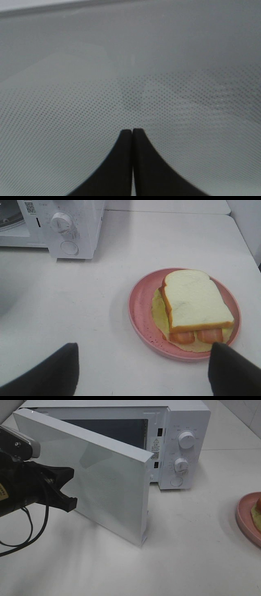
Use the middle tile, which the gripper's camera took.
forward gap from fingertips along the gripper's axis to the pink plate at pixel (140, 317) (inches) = 11
